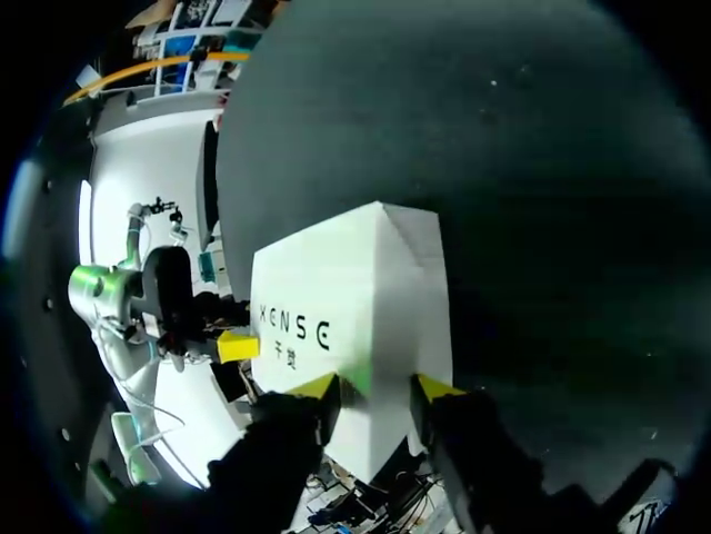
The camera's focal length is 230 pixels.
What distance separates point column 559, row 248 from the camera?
7.7 centimetres
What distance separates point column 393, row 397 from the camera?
9.7 centimetres
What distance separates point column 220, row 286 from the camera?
228.5 centimetres
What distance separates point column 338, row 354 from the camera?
10.5 centimetres
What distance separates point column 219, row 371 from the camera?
149.6 centimetres
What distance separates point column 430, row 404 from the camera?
7.6 centimetres
